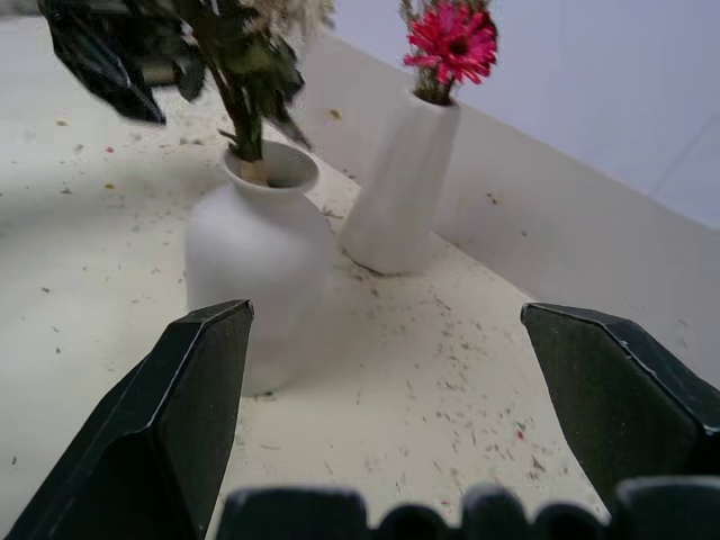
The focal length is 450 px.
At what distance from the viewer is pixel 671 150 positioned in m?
0.614

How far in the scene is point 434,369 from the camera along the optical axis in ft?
1.081

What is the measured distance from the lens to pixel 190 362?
0.225 ft

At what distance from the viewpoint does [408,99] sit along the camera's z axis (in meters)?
0.313

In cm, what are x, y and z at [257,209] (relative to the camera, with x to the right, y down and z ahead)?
(-4.6, -2.8, 21.0)

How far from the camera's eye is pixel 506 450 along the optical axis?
293 millimetres

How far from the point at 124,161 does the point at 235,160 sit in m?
0.266

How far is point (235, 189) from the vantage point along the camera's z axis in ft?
0.716

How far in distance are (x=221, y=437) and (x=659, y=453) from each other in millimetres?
70

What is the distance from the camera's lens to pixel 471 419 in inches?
12.00

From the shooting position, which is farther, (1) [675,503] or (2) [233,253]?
(2) [233,253]

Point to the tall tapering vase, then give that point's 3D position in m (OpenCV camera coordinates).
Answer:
(398,187), at (0.033, -0.063, 0.338)

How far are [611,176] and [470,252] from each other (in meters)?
0.368

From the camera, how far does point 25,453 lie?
8.66 inches

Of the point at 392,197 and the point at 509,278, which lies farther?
the point at 509,278

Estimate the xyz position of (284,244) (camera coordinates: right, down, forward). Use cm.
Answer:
(-3.4, -1.2, 21.1)

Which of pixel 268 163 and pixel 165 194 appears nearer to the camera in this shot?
pixel 268 163

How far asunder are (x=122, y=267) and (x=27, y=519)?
1.002 ft
